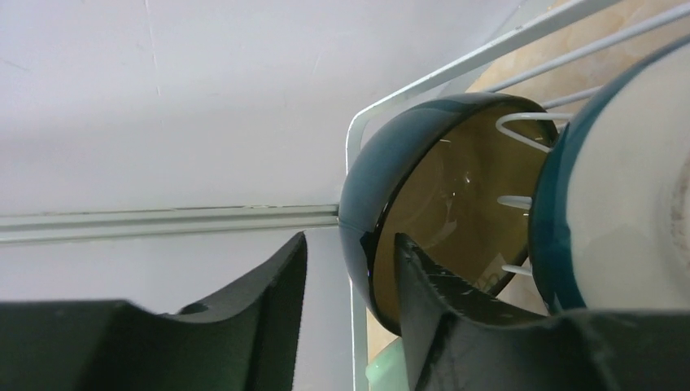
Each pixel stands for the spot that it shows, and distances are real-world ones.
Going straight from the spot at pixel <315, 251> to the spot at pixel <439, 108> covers 45.8 centimeters.
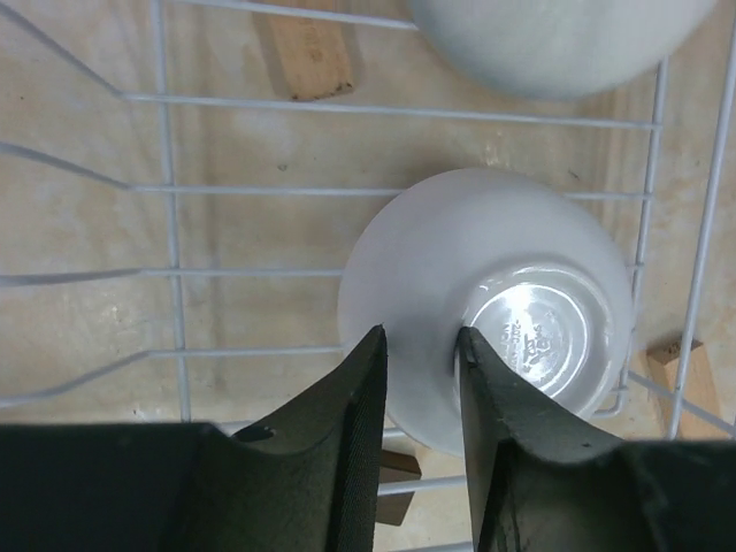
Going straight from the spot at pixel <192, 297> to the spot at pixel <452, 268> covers 11.9 centimeters.
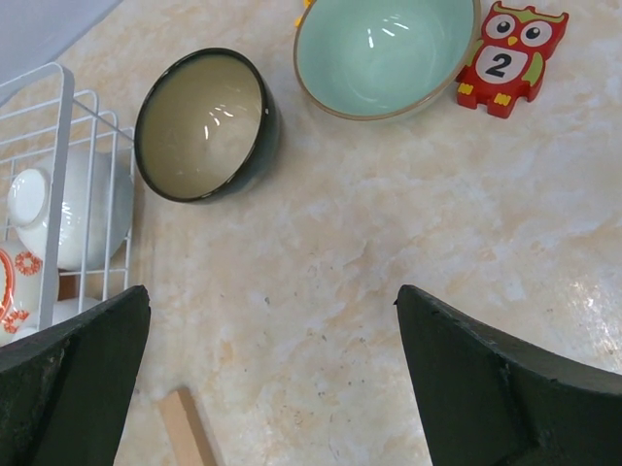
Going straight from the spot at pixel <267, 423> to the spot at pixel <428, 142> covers 24.7 centimeters.
